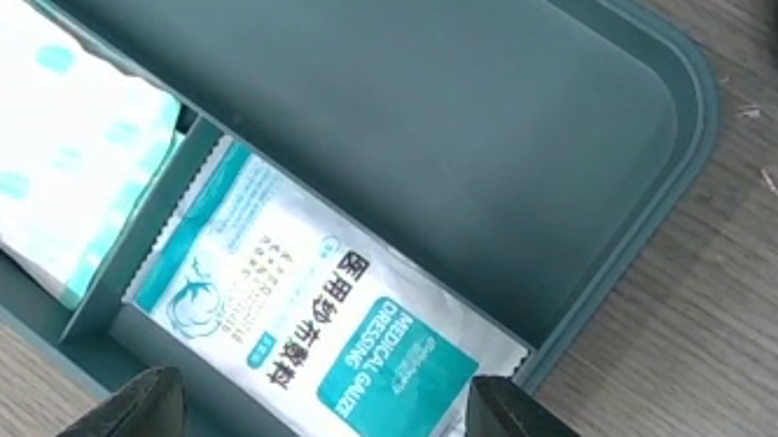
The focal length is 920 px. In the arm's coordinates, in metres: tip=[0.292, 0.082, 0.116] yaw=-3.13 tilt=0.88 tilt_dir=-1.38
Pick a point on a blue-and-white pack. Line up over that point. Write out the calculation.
Blue-and-white pack: at (335, 333)
Going straight down, the gripper lands at: (402, 347)
Gap right in the image ≈ -0.018 m
Gap up in the image ≈ 0.003 m
Image right, in the arm's axes = (cos(yaw), sin(yaw)) = (cos(-3.13), sin(-3.13)) = (-1.000, -0.012)
Image up, in the arm's axes = (-sin(yaw), cos(yaw)) = (0.012, -1.000)
Move = gap right · image right + gap up · image up = -0.018 · (-1.000, -0.012) + 0.003 · (0.012, -1.000) = (0.018, -0.003) m
New position = tip + move = (0.292, 0.082) + (0.018, -0.003) = (0.310, 0.079) m
Distance to move = √(0.018² + (-0.003)²) = 0.018 m
Lined up to begin with (within 0.02 m)? 0.018 < 0.02, so yes
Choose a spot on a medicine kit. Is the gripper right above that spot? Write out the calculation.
Medicine kit: at (386, 68)
Going straight down, the gripper lands at: (402, 347)
Gap right in the image ≈ -0.005 m
Gap up in the image ≈ 0.074 m
Image right, in the arm's axes = (cos(yaw), sin(yaw)) = (cos(-3.13), sin(-3.13)) = (-1.000, -0.012)
Image up, in the arm's axes = (-sin(yaw), cos(yaw)) = (0.012, -1.000)
Move = gap right · image right + gap up · image up = -0.005 · (-1.000, -0.012) + 0.074 · (0.012, -1.000) = (0.006, -0.074) m
New position = tip + move = (0.292, 0.082) + (0.006, -0.074) = (0.298, 0.008) m
Distance to move = √(0.006² + (-0.074)²) = 0.074 m
Lined up (within 0.02 m)? 0.074 ≥ 0.02, so no
